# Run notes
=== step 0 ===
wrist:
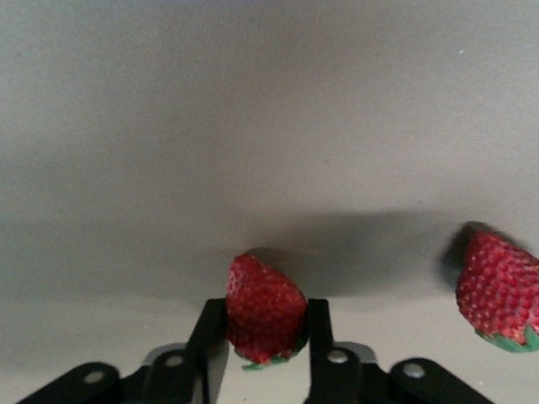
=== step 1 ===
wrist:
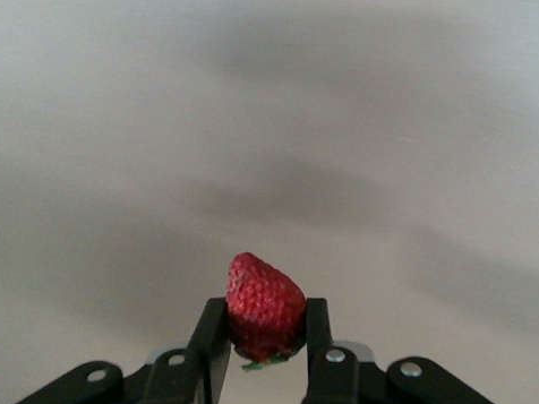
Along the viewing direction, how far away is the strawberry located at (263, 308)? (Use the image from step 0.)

14.2 cm

